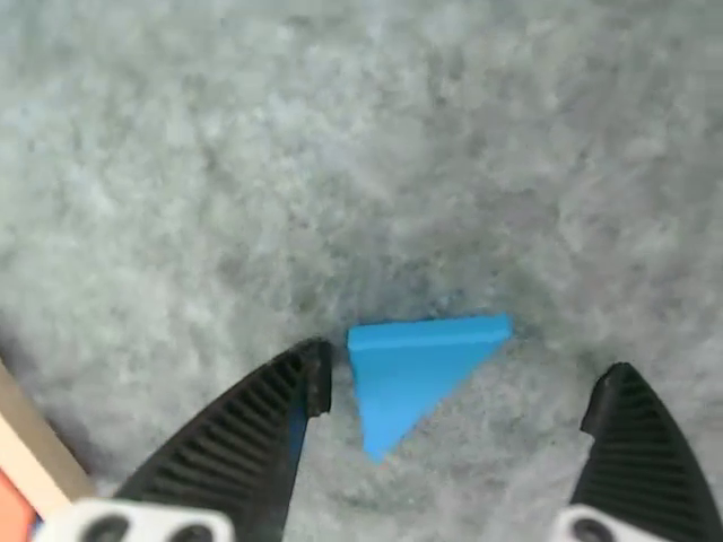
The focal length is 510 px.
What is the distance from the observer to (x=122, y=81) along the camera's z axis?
97 millimetres

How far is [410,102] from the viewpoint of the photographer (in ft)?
0.319

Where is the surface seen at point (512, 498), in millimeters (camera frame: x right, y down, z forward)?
(36, 59, 133)

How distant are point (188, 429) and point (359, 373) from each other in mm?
37

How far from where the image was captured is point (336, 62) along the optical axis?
9.5 cm

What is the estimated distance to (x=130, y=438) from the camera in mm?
128

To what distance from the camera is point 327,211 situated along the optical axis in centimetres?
10.5

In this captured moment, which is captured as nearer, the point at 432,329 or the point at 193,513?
the point at 193,513

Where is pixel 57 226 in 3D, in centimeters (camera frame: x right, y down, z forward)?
(-6.6, -0.9, 10.8)

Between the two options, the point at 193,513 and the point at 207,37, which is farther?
the point at 207,37

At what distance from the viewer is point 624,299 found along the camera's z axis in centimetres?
11.1

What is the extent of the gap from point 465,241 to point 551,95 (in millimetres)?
32

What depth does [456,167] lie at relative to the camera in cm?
10.2

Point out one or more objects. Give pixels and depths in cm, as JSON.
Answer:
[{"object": "blue triangle", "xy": [412, 367], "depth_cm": 11.0}]

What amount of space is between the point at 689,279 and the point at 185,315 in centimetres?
11.0

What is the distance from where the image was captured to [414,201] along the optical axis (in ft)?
0.342

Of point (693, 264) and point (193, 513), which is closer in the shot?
point (193, 513)
